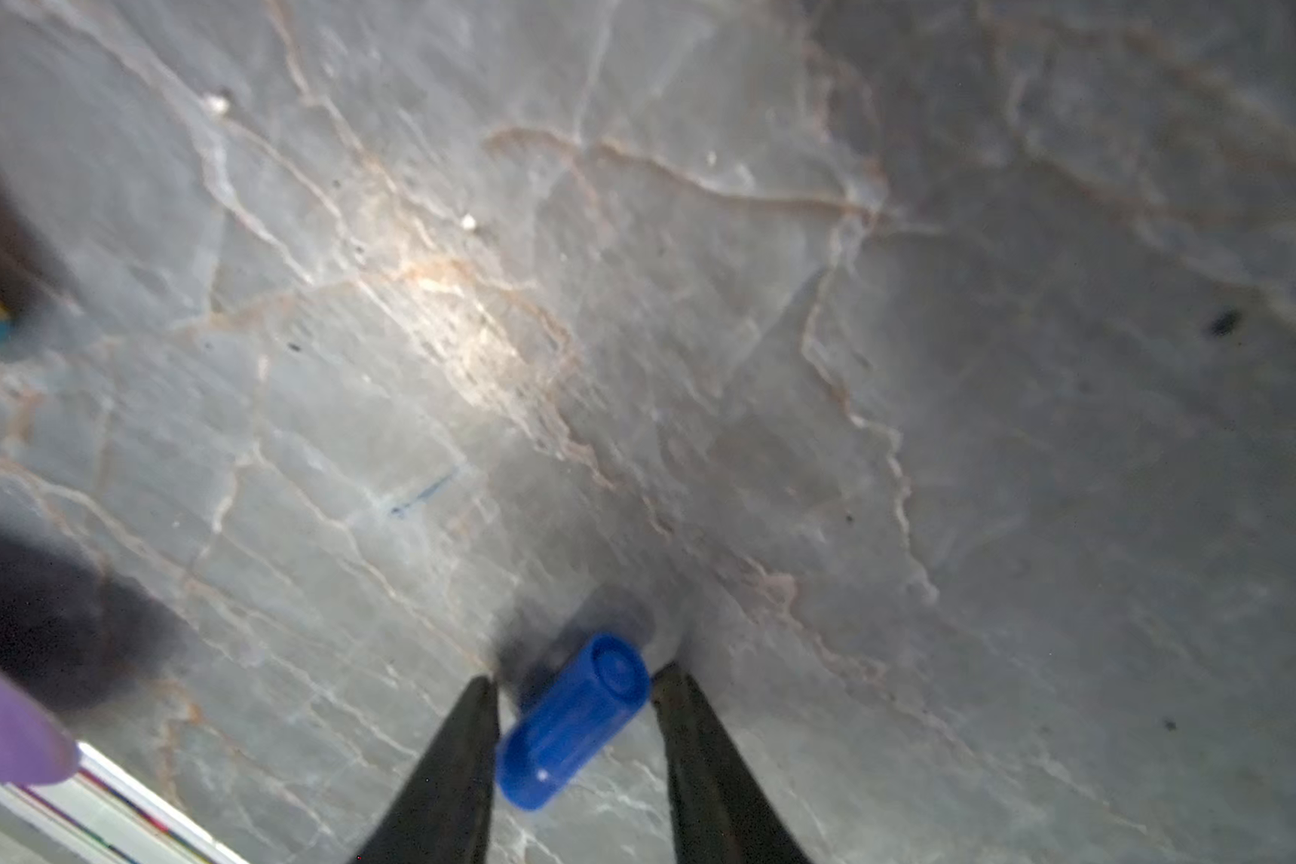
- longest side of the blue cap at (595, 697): 3.6 centimetres
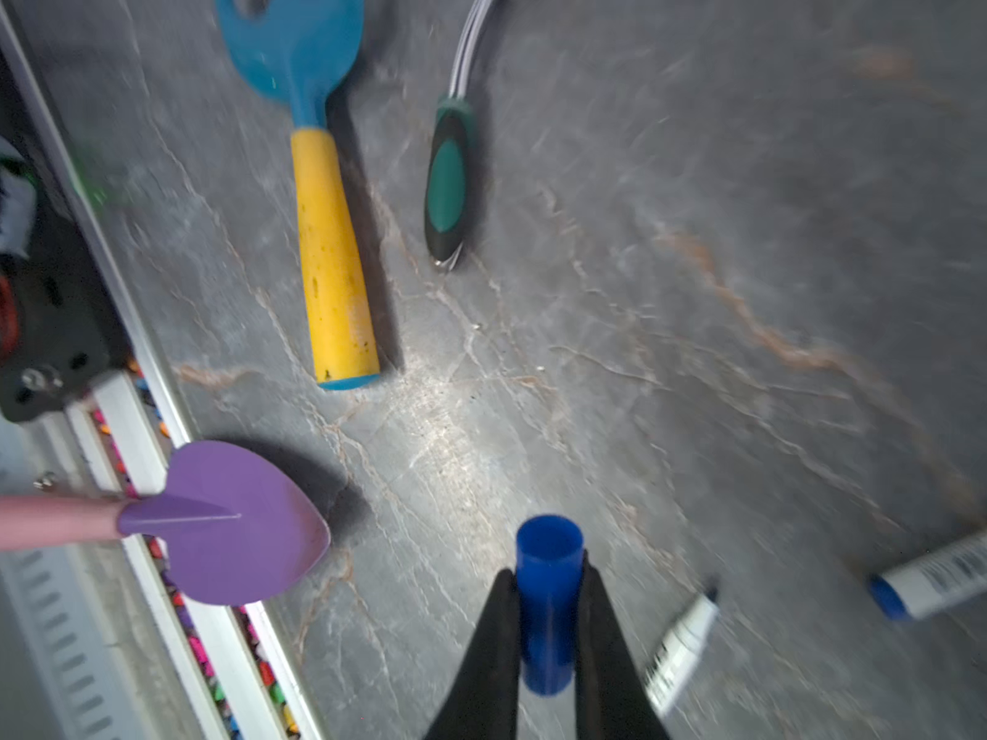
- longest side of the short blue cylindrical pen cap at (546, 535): 3.8 centimetres
